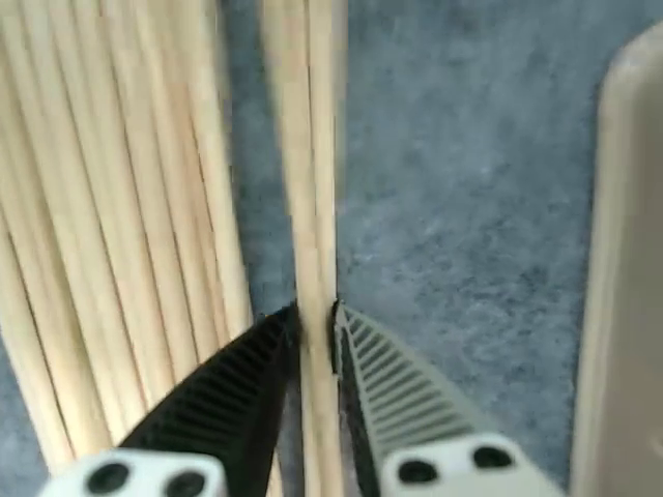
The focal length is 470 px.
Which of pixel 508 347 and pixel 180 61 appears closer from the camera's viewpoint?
pixel 180 61

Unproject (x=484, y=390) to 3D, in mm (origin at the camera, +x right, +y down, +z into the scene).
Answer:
(41, 38, 126)

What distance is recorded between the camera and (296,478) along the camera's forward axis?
5.25 inches

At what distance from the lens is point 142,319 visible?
0.119 metres

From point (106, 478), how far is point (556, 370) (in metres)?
0.107

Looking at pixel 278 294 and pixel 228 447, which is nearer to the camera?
pixel 228 447

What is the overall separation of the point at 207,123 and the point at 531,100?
7.3 centimetres

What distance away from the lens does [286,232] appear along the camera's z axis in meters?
0.116

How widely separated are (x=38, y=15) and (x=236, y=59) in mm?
43

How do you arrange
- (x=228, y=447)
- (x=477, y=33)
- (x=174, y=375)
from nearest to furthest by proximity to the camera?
(x=228, y=447)
(x=477, y=33)
(x=174, y=375)

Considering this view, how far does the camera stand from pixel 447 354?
0.124 metres

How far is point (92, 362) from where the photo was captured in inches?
4.93

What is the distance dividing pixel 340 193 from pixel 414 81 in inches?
1.20

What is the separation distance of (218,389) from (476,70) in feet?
0.291

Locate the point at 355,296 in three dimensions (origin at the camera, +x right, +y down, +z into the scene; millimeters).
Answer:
(6, 12, 120)

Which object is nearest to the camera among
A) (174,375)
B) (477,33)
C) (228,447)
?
(228,447)

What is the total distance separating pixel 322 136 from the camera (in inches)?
4.27

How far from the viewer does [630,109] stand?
0.103 m

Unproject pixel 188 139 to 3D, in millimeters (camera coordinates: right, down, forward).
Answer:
(-32, -25, 106)

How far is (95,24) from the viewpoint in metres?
0.100

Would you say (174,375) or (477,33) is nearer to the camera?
(477,33)

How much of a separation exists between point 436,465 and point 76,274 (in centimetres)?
9.5

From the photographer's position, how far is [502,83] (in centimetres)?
10.6
